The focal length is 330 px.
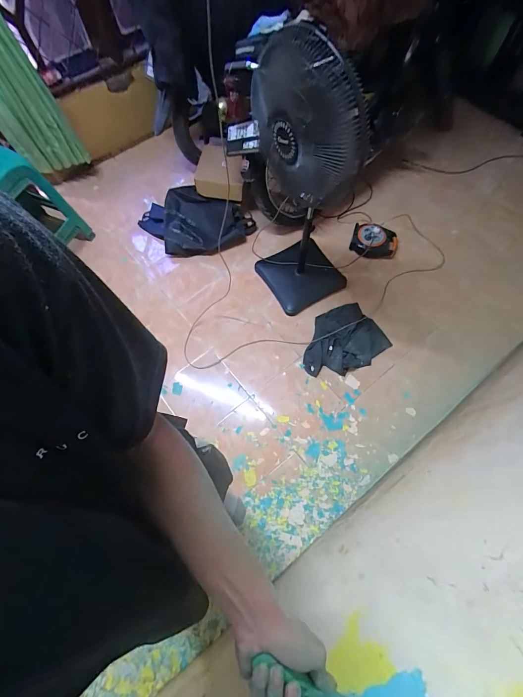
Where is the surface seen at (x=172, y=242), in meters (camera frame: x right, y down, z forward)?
(-0.463, -0.547, 1.703)

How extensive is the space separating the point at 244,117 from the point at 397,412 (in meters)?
1.347

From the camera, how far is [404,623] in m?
0.480

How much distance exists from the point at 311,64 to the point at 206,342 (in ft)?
3.570

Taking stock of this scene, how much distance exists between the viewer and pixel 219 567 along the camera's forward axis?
354mm

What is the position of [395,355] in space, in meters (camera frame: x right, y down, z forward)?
(0.647, 0.032, 1.584)

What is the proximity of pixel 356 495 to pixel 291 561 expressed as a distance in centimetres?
34.2

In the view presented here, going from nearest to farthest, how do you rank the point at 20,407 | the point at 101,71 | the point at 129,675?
the point at 20,407
the point at 129,675
the point at 101,71

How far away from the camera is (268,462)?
136.6 centimetres

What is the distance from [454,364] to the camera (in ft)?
5.023

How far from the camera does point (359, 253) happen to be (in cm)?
175.7

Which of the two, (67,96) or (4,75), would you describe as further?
(67,96)

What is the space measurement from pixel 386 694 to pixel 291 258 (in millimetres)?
1584

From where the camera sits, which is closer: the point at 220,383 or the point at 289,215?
the point at 220,383

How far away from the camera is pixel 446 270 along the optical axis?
1.714m

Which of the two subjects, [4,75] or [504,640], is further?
[4,75]

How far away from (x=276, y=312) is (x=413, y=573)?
3.937 ft

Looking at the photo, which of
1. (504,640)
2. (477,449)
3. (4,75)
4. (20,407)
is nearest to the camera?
(20,407)

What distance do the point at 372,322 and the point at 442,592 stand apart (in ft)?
4.211

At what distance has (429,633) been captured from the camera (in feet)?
1.409

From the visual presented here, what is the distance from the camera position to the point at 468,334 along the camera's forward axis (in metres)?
1.571

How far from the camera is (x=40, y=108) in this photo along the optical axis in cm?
145.4

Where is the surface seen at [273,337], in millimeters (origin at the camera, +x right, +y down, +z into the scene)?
(56, -51, 1572)
